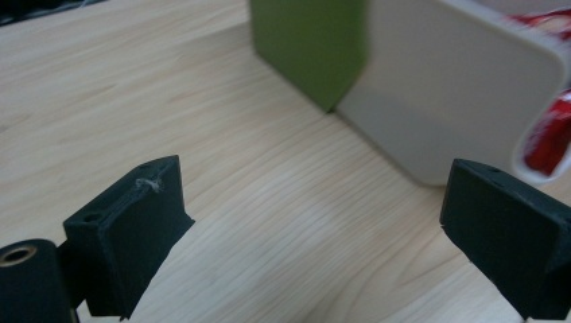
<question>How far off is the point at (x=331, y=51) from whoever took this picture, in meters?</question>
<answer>0.199 m</answer>
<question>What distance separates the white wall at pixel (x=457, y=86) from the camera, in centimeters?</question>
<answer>14.1 cm</answer>
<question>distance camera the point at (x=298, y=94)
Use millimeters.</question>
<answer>263 mm</answer>
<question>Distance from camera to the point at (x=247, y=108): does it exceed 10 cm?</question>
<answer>yes</answer>
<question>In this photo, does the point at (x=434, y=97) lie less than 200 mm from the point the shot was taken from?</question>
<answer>yes</answer>
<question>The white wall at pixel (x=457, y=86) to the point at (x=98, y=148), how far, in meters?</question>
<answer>0.248 m</answer>
